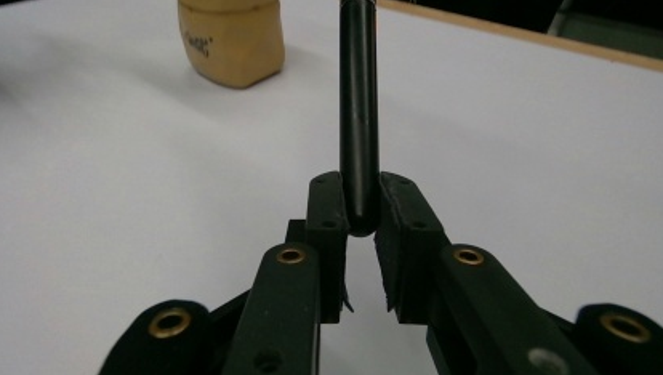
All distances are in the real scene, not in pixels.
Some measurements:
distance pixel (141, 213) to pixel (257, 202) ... 0.060 m
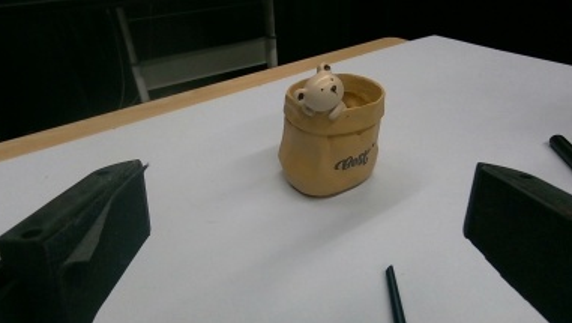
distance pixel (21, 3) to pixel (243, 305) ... 1.068 m
